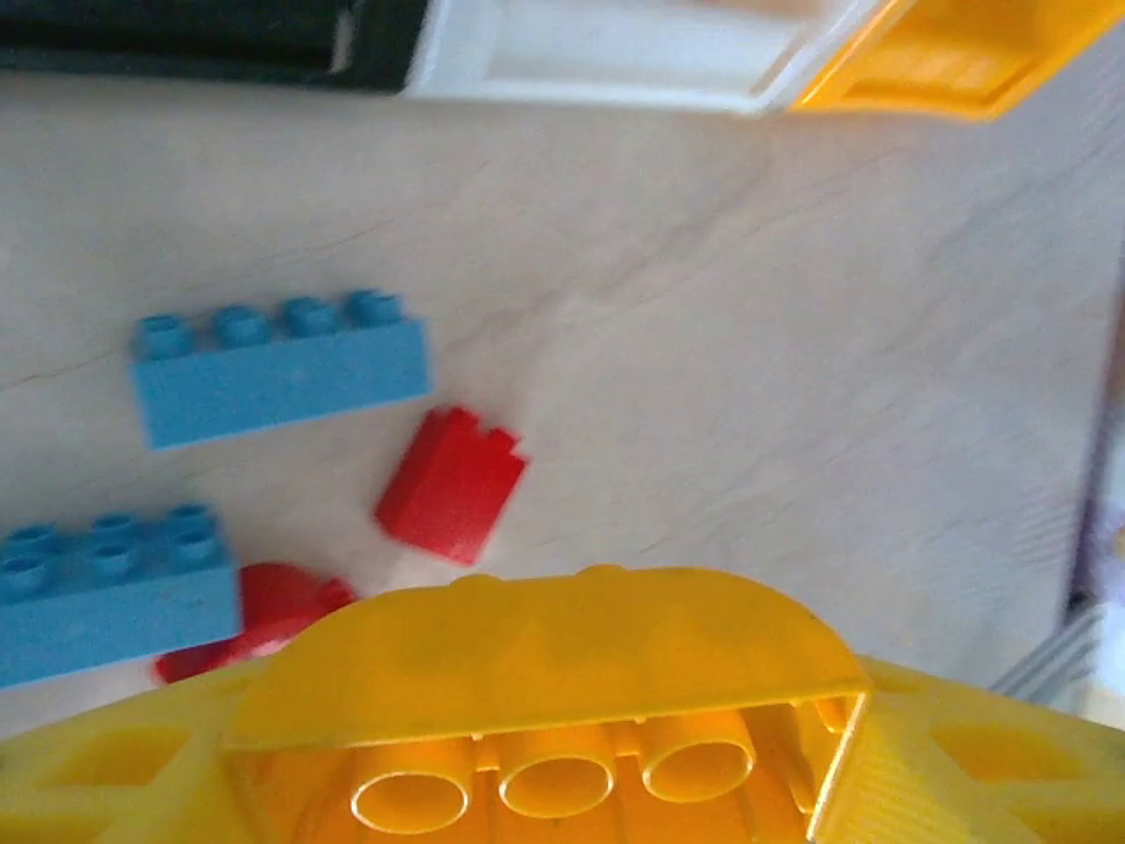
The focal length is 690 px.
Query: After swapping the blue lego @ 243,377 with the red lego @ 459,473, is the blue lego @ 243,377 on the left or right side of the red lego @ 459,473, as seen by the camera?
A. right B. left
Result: A. right
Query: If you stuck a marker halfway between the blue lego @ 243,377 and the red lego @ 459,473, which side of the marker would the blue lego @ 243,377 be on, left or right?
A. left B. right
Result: A. left
